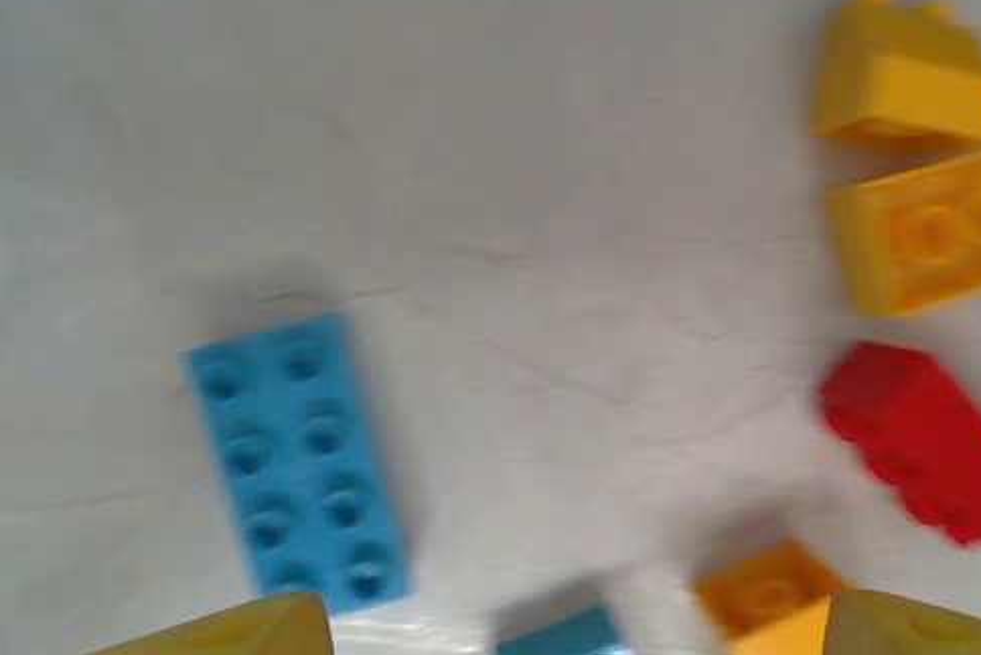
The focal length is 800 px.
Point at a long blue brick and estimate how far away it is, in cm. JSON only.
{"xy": [303, 461], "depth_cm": 16.6}
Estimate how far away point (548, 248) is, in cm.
19.0
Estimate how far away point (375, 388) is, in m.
0.187
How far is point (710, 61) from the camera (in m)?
0.191
